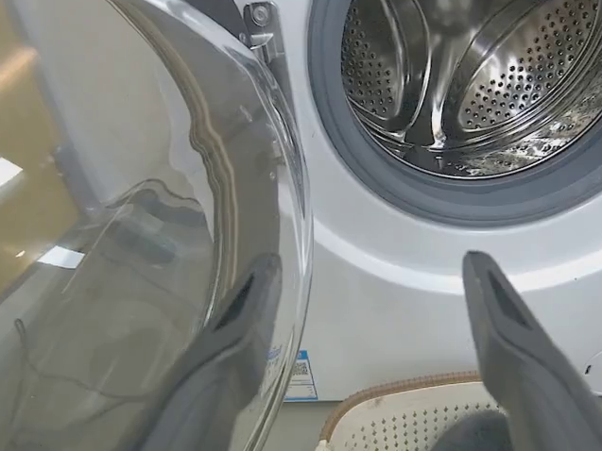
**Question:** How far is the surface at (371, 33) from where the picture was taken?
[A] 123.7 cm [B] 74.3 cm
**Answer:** [B]

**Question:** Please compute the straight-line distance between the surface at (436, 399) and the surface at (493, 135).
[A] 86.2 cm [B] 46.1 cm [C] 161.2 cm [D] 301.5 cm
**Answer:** [B]

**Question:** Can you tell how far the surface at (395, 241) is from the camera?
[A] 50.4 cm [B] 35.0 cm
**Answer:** [A]

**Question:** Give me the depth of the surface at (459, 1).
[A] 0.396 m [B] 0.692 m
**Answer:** [B]

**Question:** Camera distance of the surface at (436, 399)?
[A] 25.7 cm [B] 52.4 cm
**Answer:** [B]

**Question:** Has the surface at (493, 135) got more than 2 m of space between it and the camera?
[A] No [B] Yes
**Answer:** [A]

